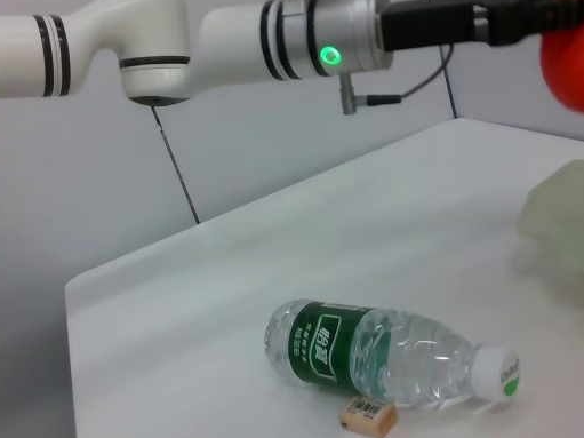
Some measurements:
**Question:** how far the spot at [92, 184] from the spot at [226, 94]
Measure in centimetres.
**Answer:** 20.8 centimetres

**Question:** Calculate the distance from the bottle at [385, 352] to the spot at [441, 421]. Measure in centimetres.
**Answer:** 5.5 centimetres

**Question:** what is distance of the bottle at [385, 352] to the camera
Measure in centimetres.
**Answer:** 44.1 centimetres

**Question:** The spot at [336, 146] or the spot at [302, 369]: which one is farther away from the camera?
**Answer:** the spot at [336, 146]

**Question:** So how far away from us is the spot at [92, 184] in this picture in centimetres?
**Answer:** 88.2 centimetres

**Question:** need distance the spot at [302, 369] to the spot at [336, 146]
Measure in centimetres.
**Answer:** 54.2 centimetres

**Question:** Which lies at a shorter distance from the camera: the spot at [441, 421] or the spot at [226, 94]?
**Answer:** the spot at [441, 421]

